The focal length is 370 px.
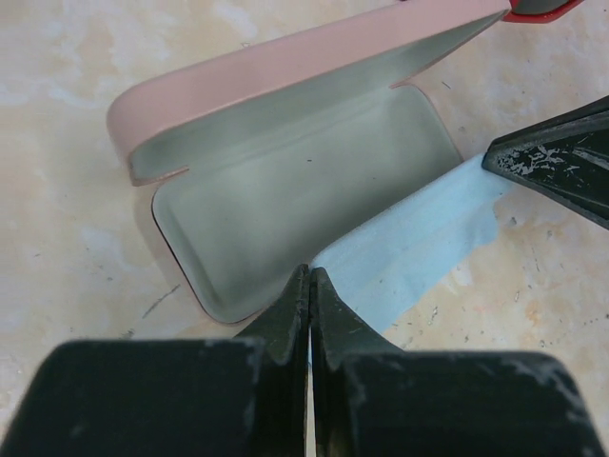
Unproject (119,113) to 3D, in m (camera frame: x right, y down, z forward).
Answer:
(-0.048, -0.029, 0.093)

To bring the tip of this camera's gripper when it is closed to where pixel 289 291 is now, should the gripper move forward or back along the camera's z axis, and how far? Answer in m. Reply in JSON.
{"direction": "back", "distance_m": 0.033}

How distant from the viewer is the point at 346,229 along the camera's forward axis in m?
0.19

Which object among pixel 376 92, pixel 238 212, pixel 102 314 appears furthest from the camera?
pixel 376 92

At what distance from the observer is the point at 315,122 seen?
0.20 m

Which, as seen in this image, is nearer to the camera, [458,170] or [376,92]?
[458,170]

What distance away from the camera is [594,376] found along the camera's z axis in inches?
9.10

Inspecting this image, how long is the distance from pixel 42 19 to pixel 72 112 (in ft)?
0.15

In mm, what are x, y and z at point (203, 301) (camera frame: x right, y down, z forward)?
(-47, 32, 165)

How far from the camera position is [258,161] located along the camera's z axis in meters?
0.19

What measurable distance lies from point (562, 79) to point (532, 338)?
195mm

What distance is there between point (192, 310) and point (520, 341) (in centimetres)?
18.7

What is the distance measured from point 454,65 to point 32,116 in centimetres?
23.8

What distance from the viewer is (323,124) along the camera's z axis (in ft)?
0.66

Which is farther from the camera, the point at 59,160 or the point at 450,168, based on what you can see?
the point at 450,168

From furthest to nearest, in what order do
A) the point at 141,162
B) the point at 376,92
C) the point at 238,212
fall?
1. the point at 376,92
2. the point at 238,212
3. the point at 141,162

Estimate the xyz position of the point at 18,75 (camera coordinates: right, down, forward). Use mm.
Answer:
(-126, -66, 159)

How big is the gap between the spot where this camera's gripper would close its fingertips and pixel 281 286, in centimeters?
3.2

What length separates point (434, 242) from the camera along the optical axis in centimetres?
19.1

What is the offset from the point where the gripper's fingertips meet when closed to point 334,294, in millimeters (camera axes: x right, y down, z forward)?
(7, 1, -37)

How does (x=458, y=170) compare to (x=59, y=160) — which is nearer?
(x=59, y=160)

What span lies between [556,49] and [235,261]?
0.29 metres

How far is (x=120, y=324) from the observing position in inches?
6.05

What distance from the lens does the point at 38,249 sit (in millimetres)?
149

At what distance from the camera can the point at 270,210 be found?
0.18 metres

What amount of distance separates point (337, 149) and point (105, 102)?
0.11 meters

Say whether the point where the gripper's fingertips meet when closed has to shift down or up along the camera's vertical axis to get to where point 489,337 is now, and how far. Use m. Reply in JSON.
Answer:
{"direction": "down", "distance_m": 0.043}
